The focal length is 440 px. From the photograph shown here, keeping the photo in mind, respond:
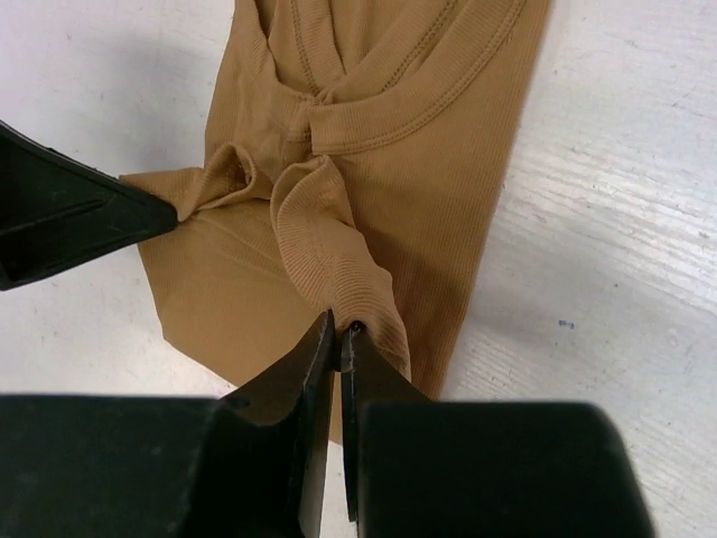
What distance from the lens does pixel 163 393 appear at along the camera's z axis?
33.4 centimetres

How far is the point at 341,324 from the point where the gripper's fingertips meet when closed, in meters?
0.016

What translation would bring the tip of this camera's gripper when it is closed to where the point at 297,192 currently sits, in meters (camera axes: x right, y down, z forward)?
(-0.021, -0.053, 0.043)

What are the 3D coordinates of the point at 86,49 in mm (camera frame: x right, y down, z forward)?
(-216, -179, 344)

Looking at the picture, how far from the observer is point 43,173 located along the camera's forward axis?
19.5 centimetres

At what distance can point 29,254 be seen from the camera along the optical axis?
19.8cm

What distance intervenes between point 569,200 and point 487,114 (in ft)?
0.182

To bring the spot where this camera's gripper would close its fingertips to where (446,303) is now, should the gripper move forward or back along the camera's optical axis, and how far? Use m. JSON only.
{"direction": "forward", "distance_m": 0.078}

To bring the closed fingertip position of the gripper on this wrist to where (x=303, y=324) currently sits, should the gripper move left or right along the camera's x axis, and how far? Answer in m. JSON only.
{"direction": "left", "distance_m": 0.025}

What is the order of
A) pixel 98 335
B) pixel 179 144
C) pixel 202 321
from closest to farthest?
pixel 202 321 → pixel 179 144 → pixel 98 335

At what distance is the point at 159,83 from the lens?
31.1cm

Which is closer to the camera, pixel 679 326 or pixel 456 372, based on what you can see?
pixel 679 326

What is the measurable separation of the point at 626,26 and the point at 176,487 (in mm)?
236

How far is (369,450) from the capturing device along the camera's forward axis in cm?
3.1

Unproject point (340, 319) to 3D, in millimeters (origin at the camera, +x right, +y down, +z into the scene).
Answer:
(-6, 14, 139)

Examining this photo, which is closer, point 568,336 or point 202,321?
point 568,336

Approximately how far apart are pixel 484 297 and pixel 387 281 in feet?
0.228

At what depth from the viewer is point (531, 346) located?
21.3cm

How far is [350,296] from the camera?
15.0cm

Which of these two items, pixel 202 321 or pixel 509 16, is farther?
pixel 202 321

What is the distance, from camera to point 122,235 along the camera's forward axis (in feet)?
0.727

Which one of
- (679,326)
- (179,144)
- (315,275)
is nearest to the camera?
(315,275)

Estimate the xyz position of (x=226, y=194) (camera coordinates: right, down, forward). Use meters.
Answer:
(-0.070, -0.043, 0.231)

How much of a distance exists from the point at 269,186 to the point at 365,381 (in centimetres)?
16.7

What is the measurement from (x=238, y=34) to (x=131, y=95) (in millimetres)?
113

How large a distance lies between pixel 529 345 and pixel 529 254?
0.146 feet

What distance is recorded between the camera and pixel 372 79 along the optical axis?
0.231 meters
